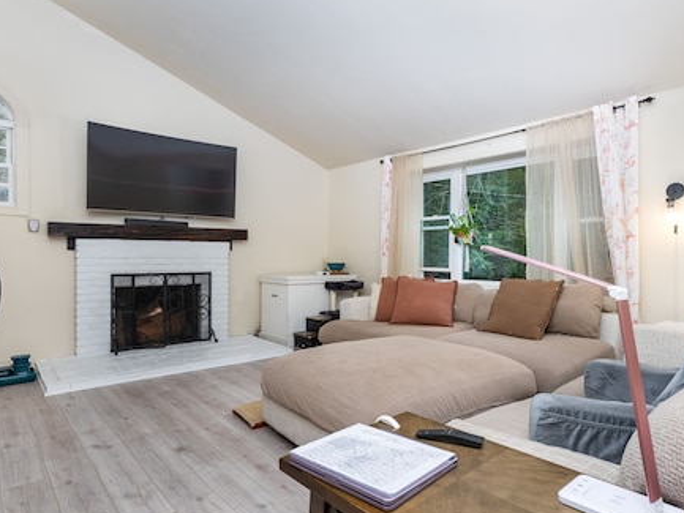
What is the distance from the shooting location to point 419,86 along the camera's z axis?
364 cm

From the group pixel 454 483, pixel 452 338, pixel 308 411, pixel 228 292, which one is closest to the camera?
pixel 454 483

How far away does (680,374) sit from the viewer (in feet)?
3.61

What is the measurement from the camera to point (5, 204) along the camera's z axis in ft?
13.6

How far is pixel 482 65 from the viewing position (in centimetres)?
315

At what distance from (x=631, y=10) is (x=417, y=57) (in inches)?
57.5

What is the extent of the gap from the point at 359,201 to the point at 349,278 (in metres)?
0.96

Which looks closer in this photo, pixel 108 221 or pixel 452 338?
pixel 452 338

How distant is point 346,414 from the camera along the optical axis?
1.92 meters

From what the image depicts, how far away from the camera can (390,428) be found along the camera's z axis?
114 centimetres

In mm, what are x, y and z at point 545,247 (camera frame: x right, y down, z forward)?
(1684, -77, 3411)

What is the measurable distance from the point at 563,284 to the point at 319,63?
2731mm

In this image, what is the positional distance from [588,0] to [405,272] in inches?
114

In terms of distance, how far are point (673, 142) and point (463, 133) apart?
178 cm

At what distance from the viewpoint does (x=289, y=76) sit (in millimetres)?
4166

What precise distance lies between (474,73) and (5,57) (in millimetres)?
3941

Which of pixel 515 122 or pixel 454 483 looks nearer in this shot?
pixel 454 483

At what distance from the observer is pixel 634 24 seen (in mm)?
2395

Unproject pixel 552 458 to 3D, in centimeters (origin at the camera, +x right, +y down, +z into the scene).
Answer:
(56, 54, 109)

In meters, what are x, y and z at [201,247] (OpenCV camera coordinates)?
(-1.47, -0.10, 4.94)

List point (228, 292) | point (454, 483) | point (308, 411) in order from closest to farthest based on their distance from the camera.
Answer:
point (454, 483), point (308, 411), point (228, 292)

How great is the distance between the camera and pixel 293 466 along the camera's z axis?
3.12 feet

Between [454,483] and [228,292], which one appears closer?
[454,483]
